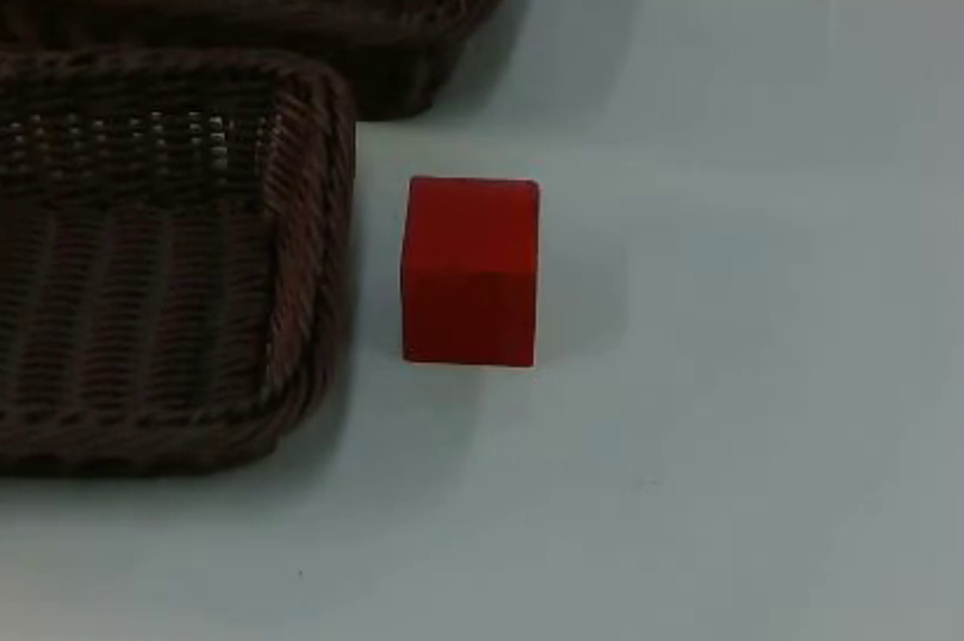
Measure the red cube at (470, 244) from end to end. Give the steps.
Real size: about 6.5 cm
Edge pixels: (468, 362), (472, 180)
Apparent size = sqrt((472 - 468)^2 + (362 - 180)^2) = 182 px
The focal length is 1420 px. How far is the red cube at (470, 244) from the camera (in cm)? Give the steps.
Depth = focal length * real size / apparent size = 1420 * 6.5 / 182 = 50.7 cm
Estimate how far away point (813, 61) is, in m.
0.641
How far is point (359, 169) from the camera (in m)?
0.599
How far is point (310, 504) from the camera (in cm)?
48.4
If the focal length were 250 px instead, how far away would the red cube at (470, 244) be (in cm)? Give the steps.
Depth = focal length * real size / apparent size = 250 * 6.5 / 182 = 8.9 cm
